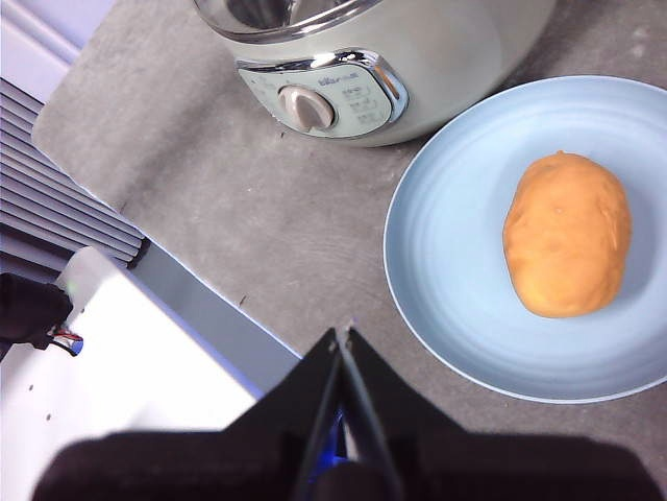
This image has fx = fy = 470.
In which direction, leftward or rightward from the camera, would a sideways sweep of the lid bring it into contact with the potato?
rightward
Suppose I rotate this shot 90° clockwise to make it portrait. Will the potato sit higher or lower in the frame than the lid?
lower
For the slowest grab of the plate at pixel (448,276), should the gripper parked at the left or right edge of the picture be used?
left
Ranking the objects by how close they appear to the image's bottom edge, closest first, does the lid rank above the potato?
no
